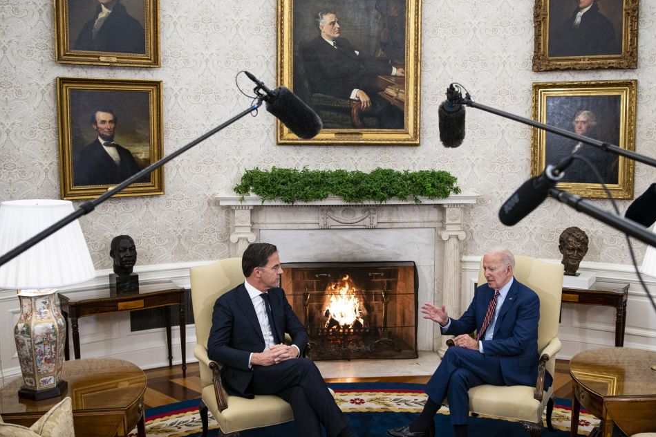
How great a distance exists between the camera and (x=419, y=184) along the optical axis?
5.97 metres

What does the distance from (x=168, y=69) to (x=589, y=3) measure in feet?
13.4

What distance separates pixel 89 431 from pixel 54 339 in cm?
54

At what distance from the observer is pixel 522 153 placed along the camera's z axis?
617 centimetres

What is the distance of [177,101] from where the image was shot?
6.06m

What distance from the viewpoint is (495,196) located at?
6286mm

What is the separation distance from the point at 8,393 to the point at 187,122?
3.20 metres

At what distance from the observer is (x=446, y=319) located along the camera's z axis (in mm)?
4402

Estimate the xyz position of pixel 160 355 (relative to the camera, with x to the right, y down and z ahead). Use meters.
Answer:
(-1.64, 1.35, 6.19)

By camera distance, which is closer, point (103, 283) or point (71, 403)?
point (71, 403)

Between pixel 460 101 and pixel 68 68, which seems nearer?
pixel 460 101

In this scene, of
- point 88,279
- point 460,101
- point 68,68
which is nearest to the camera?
point 460,101

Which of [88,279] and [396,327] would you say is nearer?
[88,279]

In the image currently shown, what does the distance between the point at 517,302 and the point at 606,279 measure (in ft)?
6.95

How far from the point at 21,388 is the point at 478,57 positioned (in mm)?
4888

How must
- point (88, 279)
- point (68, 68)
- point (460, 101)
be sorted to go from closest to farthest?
point (460, 101) → point (88, 279) → point (68, 68)

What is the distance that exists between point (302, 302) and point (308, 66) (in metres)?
2.35

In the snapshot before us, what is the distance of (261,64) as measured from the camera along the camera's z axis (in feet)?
20.3

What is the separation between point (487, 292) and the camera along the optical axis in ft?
14.8

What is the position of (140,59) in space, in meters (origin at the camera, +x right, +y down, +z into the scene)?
(-1.74, -1.49, 5.86)

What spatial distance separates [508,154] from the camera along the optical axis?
6205 mm

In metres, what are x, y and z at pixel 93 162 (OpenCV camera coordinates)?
(-2.13, -0.51, 5.78)

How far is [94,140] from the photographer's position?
5.75 meters
